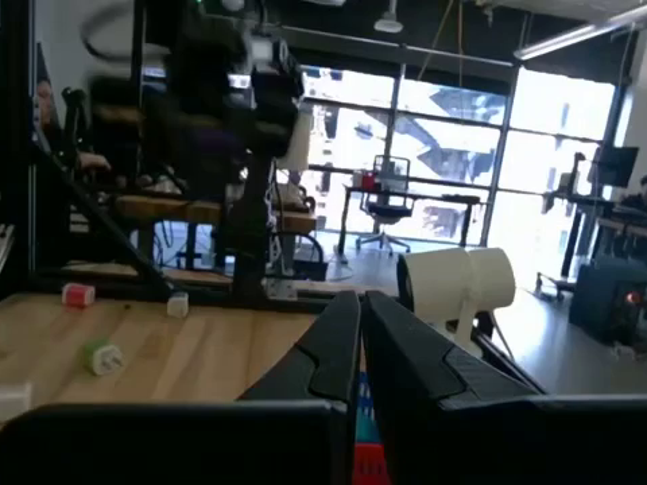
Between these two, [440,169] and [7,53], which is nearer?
[7,53]

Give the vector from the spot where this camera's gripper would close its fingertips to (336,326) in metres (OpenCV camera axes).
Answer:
(-0.009, -0.002, -0.026)

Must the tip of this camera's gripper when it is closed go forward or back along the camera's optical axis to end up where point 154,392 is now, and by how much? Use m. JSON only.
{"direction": "forward", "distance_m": 0.368}

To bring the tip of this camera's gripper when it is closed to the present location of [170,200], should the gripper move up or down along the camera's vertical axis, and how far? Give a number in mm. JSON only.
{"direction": "up", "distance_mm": 187}

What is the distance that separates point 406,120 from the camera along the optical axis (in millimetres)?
4469

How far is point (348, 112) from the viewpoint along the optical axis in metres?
4.435

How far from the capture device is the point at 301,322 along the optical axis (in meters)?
0.727

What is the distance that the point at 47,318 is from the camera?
24.52 inches

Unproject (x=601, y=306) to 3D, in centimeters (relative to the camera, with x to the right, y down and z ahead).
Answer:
(206.1, 47.4, 321.7)

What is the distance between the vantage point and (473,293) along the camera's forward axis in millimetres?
610

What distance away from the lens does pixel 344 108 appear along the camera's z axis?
4.429 metres

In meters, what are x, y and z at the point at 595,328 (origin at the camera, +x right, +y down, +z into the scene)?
(2.027, 0.639, 3.244)

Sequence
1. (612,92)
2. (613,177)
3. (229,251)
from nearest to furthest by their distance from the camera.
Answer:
(229,251), (613,177), (612,92)

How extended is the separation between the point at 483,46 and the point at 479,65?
7.24 inches

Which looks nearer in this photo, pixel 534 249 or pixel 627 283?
pixel 627 283

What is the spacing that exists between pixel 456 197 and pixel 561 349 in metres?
1.987

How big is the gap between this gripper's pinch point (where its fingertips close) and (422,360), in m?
0.040

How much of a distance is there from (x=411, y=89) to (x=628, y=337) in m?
2.898

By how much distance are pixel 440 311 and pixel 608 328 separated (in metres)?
3.231

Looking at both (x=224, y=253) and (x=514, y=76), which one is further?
(x=514, y=76)

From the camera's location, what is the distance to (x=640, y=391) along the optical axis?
2491 mm

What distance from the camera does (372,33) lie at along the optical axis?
14.102 feet

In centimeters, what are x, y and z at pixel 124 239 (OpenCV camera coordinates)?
(-31.8, -0.5, 70.5)

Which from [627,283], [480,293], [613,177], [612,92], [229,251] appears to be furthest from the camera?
[612,92]

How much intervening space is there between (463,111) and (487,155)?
0.522 metres

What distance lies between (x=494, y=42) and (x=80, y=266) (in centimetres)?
463.8

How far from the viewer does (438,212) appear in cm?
455.5
